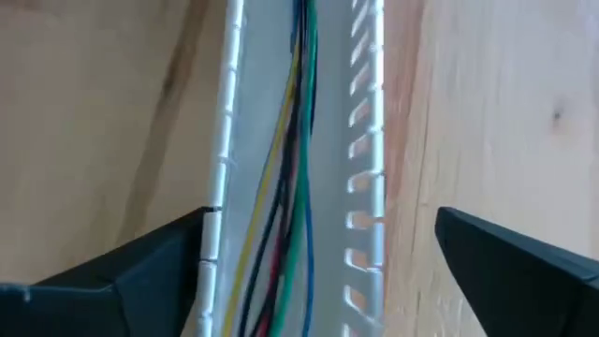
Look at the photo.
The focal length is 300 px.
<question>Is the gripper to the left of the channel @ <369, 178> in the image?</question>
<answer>yep</answer>
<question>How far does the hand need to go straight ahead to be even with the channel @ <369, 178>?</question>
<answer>3.3 cm</answer>
